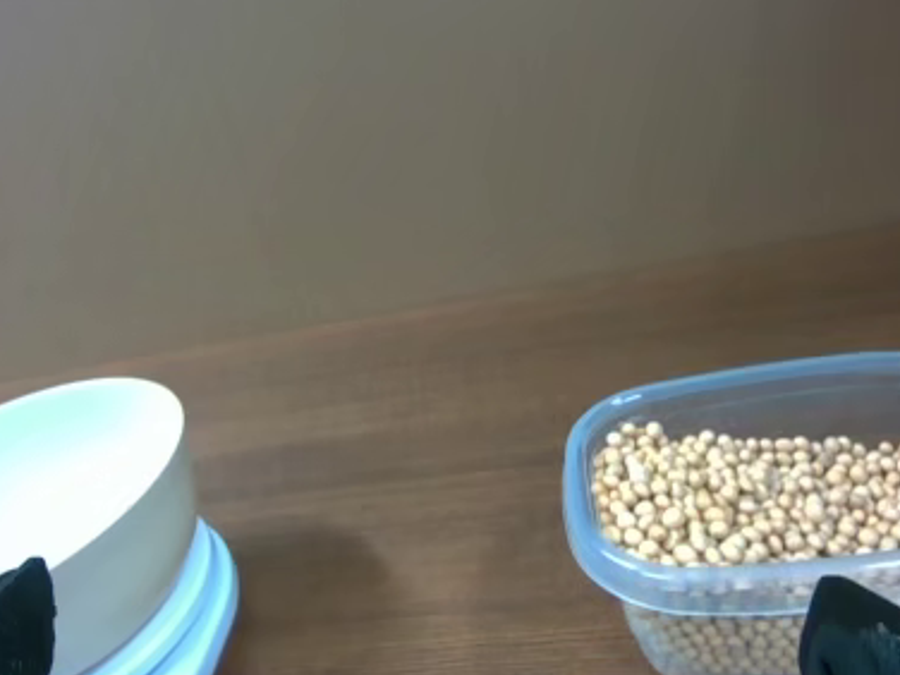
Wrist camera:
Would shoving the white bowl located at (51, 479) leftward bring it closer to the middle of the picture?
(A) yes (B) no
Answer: B
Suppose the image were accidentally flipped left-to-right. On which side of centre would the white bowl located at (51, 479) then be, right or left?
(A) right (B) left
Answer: A
